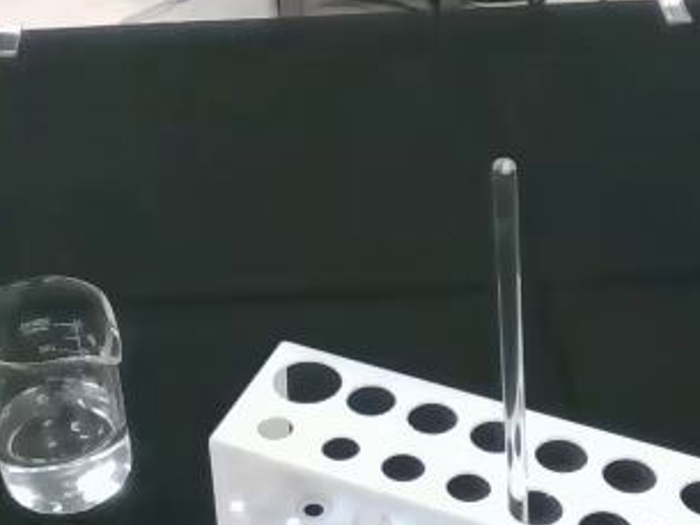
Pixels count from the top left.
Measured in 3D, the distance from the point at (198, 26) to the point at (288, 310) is 35.7cm.
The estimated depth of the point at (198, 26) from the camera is 107.9cm.
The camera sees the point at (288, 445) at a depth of 58.4cm.
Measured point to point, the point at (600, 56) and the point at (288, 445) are 54.4cm apart.
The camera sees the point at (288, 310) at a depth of 79.9cm.
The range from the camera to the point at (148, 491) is 68.4cm.
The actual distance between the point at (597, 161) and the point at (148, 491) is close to 39.6cm.
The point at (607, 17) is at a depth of 108.2cm.
